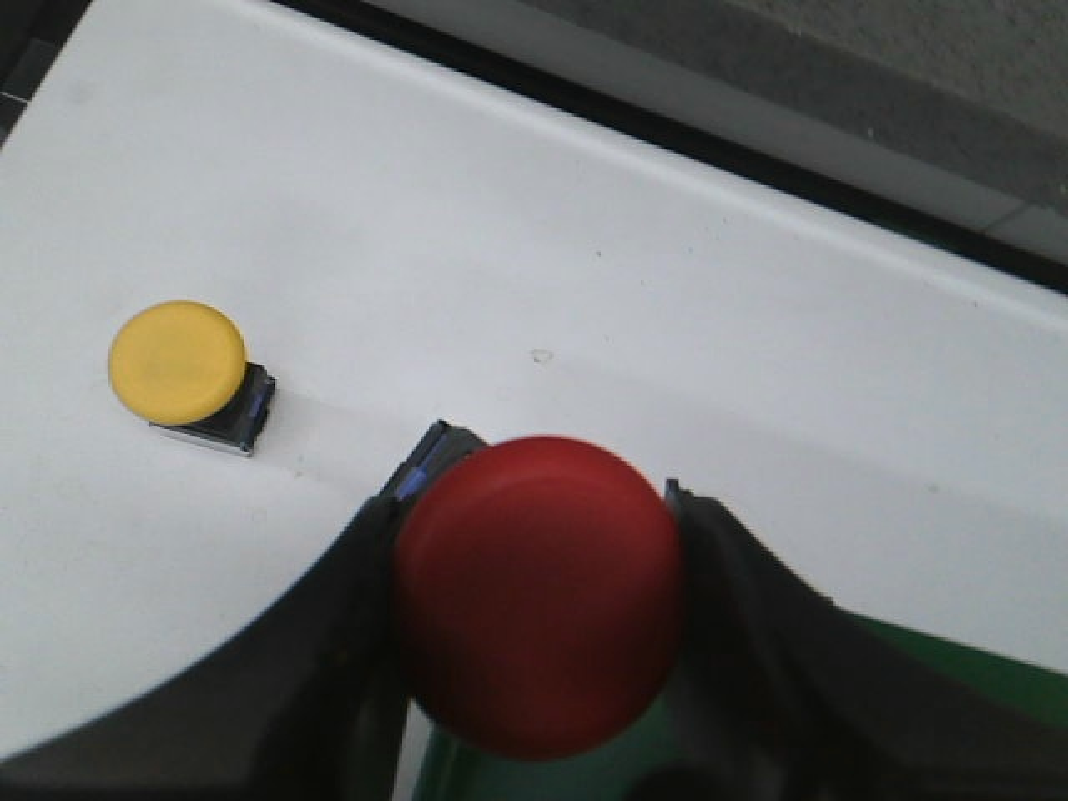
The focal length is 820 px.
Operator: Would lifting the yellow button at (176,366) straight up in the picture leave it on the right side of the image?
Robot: no
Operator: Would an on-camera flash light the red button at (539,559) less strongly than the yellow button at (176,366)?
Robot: no
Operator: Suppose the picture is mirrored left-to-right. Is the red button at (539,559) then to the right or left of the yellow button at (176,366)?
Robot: left
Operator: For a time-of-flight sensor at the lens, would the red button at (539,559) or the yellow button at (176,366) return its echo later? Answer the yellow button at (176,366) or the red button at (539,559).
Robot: the yellow button
